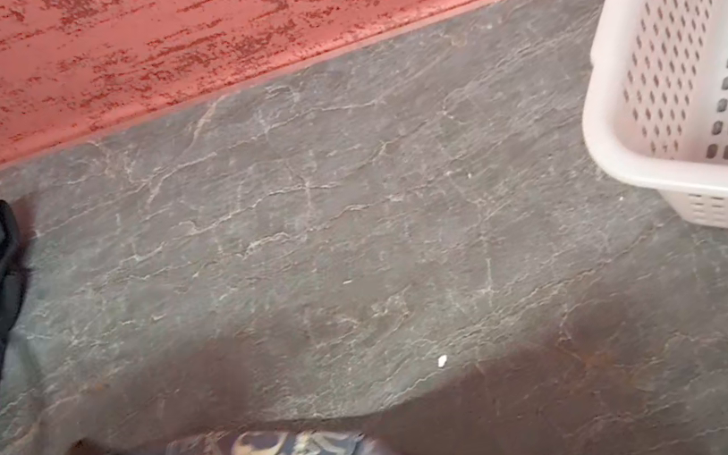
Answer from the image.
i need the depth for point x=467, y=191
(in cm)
Roughly 42.6 cm.
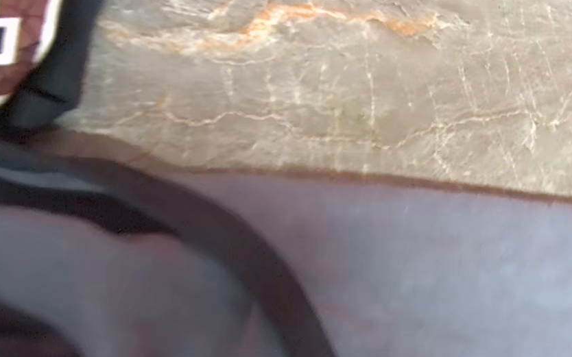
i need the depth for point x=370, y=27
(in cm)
Roughly 20.9 cm.
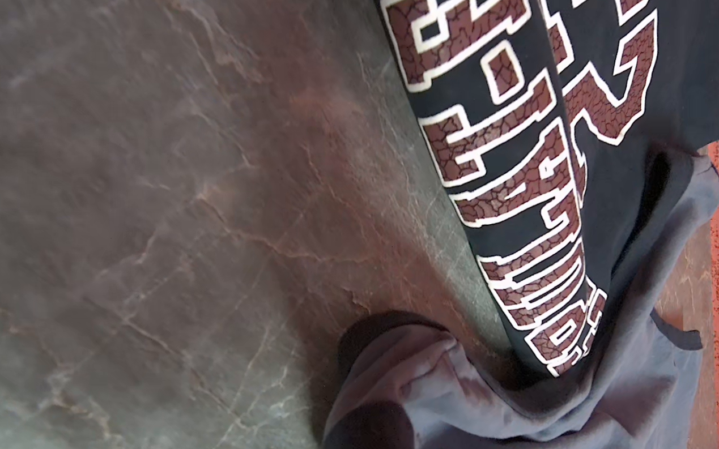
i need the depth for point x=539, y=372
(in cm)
Roughly 18.3 cm.
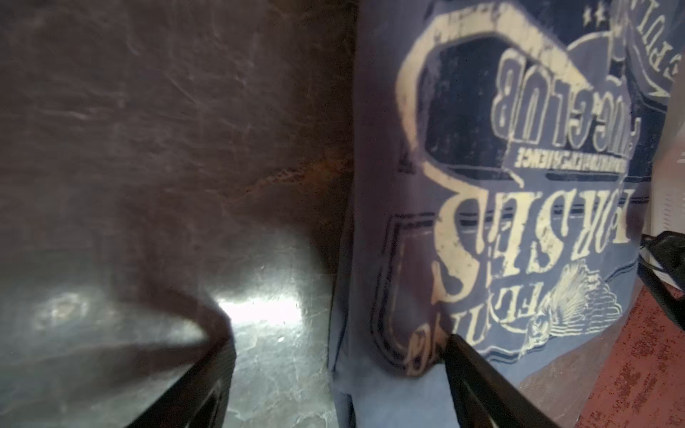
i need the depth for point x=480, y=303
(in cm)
Roughly 10.7 cm.
